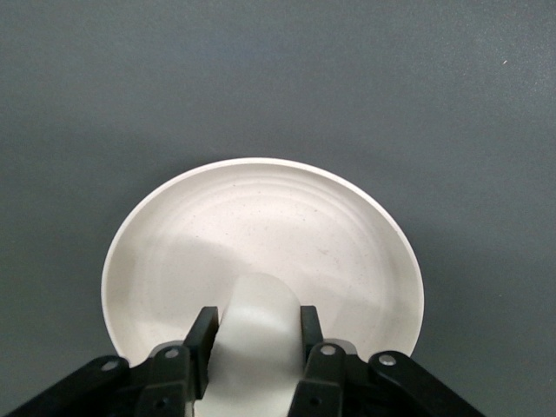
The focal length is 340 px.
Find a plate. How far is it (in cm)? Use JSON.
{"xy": [288, 221], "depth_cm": 21.6}
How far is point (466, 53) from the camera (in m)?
0.185
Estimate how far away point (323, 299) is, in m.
0.233
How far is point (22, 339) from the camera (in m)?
0.256
